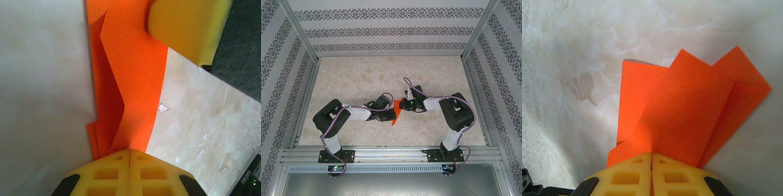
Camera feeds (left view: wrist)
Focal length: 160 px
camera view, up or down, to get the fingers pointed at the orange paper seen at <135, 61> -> up
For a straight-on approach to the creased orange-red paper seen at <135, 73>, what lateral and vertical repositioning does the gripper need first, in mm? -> right 3 millimeters and up 47 millimeters
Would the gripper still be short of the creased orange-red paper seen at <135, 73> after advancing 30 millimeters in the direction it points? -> no
